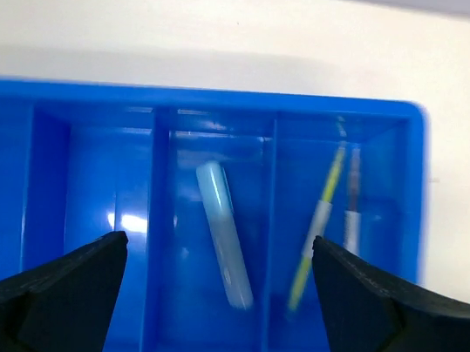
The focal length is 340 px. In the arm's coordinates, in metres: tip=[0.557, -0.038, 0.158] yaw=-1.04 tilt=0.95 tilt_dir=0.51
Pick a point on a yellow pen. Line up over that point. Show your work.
Yellow pen: at (323, 209)
Spot straight below the gripper: (219, 236)
Error right in the picture ≈ 0.085 m
Error up in the picture ≈ 0.022 m
Picture right, in the arm's axes = (cos(yaw), sin(yaw)) = (cos(-1.04), sin(-1.04)) = (0.506, -0.862)
Picture up, in the arm's axes = (-sin(yaw), cos(yaw)) = (0.862, 0.506)
Move = error right × picture right + error up × picture up = 0.085 × (0.506, -0.862) + 0.022 × (0.862, 0.506) = (0.062, -0.062) m
Goal = tip + move = (0.557, -0.038) + (0.062, -0.062) = (0.619, -0.100) m
Length of the move = √(0.062² + (-0.062)²) = 0.088 m
Already lined up (within 0.02 m)? 0.088 ≥ 0.02, so no
